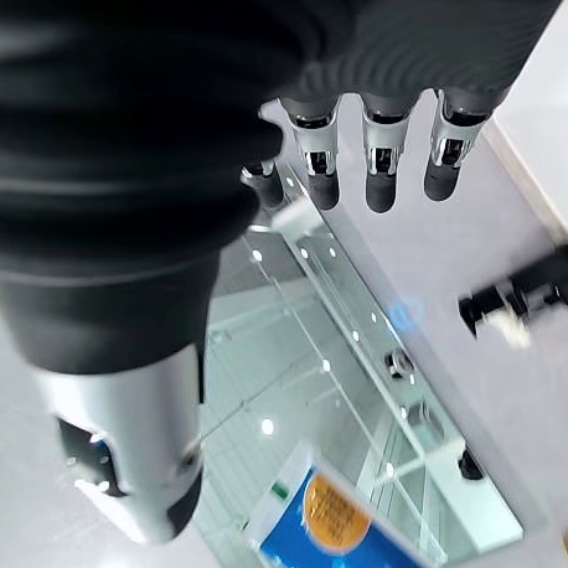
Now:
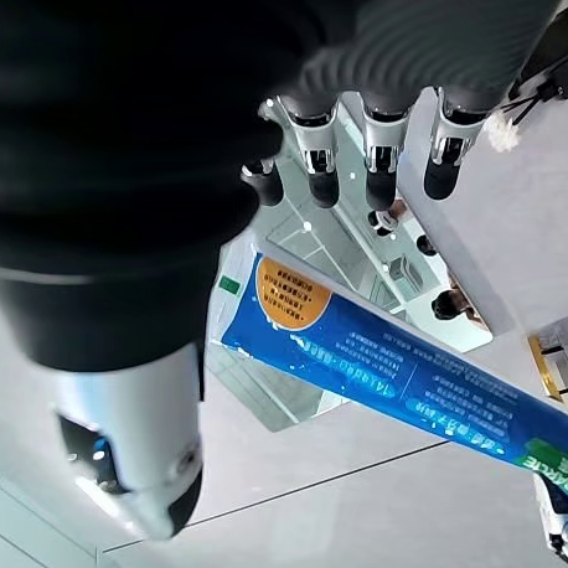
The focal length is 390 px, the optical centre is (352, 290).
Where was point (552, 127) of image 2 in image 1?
[561, 327]
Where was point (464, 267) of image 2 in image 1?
[487, 451]
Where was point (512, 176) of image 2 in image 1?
[529, 366]
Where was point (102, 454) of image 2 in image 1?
on the gripper
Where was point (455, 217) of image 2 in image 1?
[477, 399]
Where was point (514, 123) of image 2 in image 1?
[524, 325]
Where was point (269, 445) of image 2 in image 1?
out of view
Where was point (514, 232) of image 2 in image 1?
[536, 419]
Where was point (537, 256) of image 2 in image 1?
[563, 445]
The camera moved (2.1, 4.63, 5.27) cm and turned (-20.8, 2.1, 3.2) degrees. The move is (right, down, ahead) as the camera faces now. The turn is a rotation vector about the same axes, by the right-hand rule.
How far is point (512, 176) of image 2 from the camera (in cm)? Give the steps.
Same point in image 1: (529, 366)
Lens distortion: small
Corrected for the turn = (529, 366) rotated by (20.8, -2.1, -3.2) degrees = (512, 213)
Shift in y = 213 - 176 = 37 px
Pixels from centre = 213 - 290 = -77 px
Depth = (focal length · move down - pixels from centre · move ahead) / shift = (390 · 4.63 - (-77) · 5.27) / 37 = (1805.7 - (-405.79)) / 37 = 2211.49 / 37 = 59.8 cm
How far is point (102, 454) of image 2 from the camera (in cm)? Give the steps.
Same point in image 1: it moves with the camera, so can't triangulate
Depth ≈ 7.0 cm
